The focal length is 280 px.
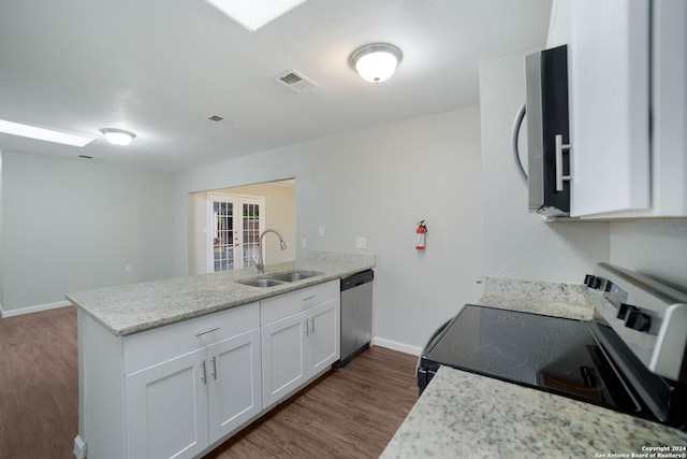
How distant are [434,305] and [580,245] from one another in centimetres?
138

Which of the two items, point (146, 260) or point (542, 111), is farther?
point (146, 260)

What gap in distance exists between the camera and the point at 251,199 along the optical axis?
615cm

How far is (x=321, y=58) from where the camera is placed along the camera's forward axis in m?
1.75

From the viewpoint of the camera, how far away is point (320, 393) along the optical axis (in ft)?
7.04

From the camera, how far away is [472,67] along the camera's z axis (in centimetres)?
185

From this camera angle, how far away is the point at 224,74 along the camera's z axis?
194cm

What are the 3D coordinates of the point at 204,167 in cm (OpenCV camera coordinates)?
(-245, -110, 492)

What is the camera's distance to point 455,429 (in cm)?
56

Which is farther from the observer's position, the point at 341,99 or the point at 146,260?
the point at 146,260

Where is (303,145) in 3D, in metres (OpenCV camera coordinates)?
(-0.50, -1.04, 3.48)

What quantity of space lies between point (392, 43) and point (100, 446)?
2620mm

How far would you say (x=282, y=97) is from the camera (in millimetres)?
2293

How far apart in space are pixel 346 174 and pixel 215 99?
1442 millimetres

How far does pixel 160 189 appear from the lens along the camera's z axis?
5.45m

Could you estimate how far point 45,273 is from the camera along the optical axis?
13.8ft

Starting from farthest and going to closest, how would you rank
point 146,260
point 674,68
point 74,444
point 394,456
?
1. point 146,260
2. point 74,444
3. point 394,456
4. point 674,68

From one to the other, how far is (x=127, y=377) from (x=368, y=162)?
255cm

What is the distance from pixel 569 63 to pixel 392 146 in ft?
7.34

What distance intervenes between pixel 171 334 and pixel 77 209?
4.79 meters

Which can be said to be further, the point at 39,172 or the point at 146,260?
the point at 146,260

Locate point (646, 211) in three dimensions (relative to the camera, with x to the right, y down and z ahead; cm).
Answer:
(37, -2, 34)

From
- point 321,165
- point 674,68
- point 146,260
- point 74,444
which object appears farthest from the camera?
point 146,260
